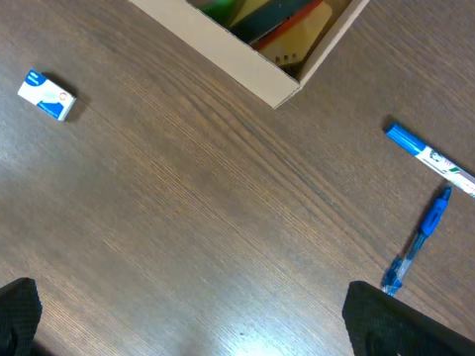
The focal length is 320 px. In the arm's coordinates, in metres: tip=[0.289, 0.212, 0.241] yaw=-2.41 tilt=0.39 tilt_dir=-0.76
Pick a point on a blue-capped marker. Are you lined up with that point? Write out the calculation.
Blue-capped marker: pixel (408, 141)
Going straight down, the gripper lands at: (201, 199)
Gap right in the image ≈ 0.206 m
Gap up in the image ≈ 0.062 m
Image right, in the arm's axes = (cos(yaw), sin(yaw)) = (cos(-2.41), sin(-2.41)) = (-0.744, -0.668)
Image up, in the arm's axes = (-sin(yaw), cos(yaw)) = (0.668, -0.744)
Move = gap right * image right + gap up * image up = 0.206 * (-0.744, -0.668) + 0.062 * (0.668, -0.744) = (-0.112, -0.184) m
New position = tip + move = (0.289, 0.212) + (-0.112, -0.184) = (0.177, 0.028) m
Distance to move = sqrt((-0.112)^2 + (-0.184)^2) = 0.215 m
Lined up (within 0.02 m)? 0.215 >= 0.02, so no
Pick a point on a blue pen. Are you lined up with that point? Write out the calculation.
Blue pen: pixel (397, 271)
Going straight down, the gripper lands at: (201, 199)
Gap right in the image ≈ 0.207 m
Gap up in the image ≈ -0.073 m
Image right, in the arm's axes = (cos(yaw), sin(yaw)) = (cos(-2.41), sin(-2.41)) = (-0.744, -0.668)
Image up, in the arm's axes = (-sin(yaw), cos(yaw)) = (0.668, -0.744)
Move = gap right * image right + gap up * image up = 0.207 * (-0.744, -0.668) + (-0.073) * (0.668, -0.744) = (-0.203, -0.084) m
New position = tip + move = (0.289, 0.212) + (-0.203, -0.084) = (0.086, 0.128) m
Distance to move = sqrt((-0.203)^2 + (-0.084)^2) = 0.220 m
Lined up (within 0.02 m)? 0.220 >= 0.02, so no
